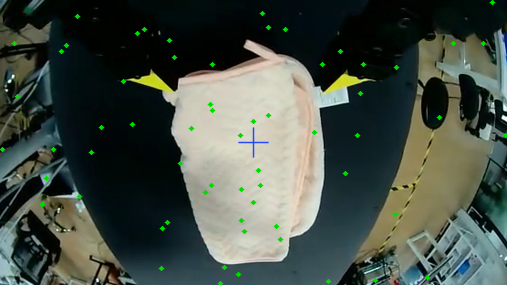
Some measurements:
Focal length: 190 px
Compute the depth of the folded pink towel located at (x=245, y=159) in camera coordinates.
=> It's 24.3 cm away.
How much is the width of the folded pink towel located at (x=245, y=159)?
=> Best guess: 19.7 cm.
